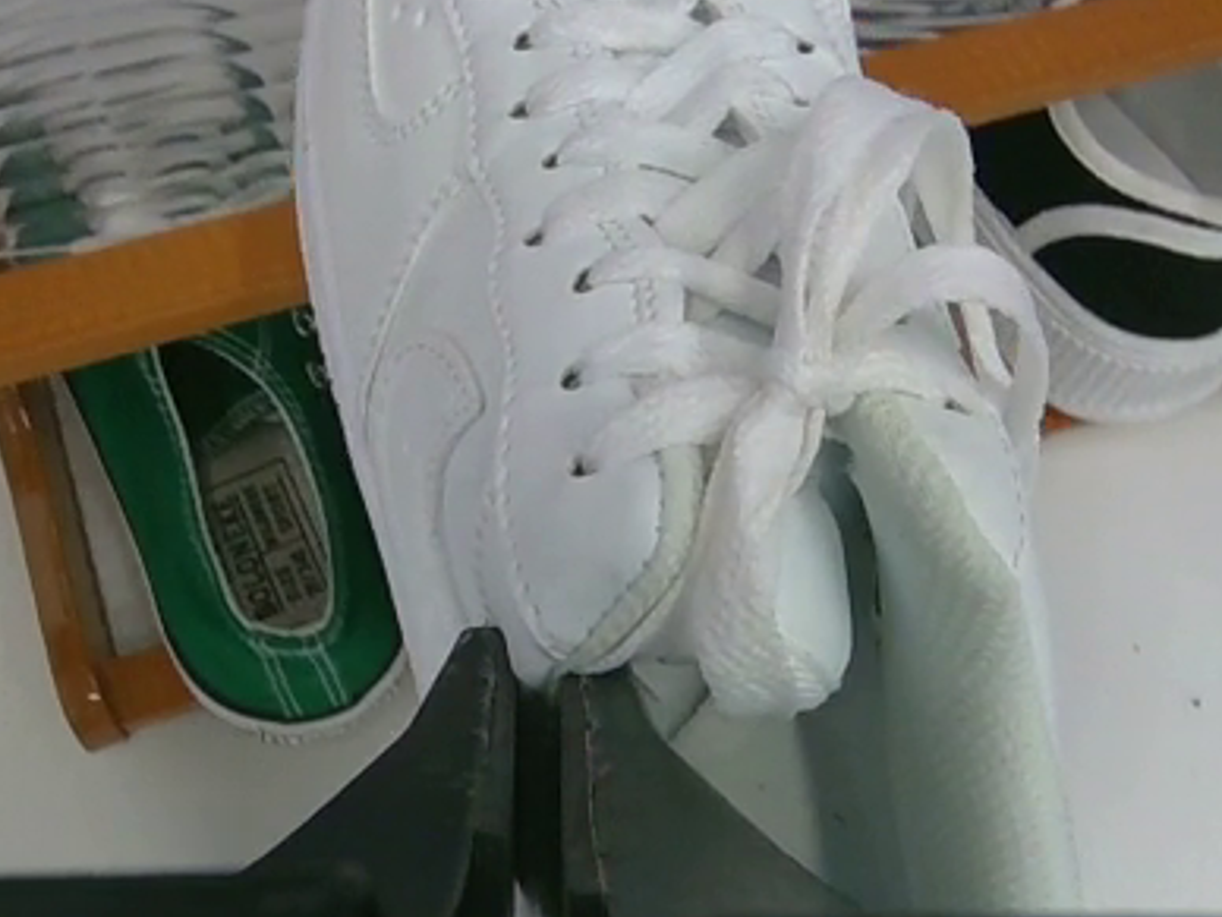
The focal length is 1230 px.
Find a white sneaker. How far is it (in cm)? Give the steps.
Location: (603, 155)
Opposite edges: (317, 302), (961, 137)
Size in pixels = sqrt((961 - 317)^2 + (302 - 137)^2) = 665 px
Real size: about 8.2 cm
Depth = focal length * real size / size in pixels = 1230 * 8.2 / 665 = 15.2 cm
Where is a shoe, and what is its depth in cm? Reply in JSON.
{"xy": [1151, 203], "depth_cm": 33.1}
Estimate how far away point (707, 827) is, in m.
0.087
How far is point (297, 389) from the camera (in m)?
0.307
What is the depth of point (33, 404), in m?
0.350
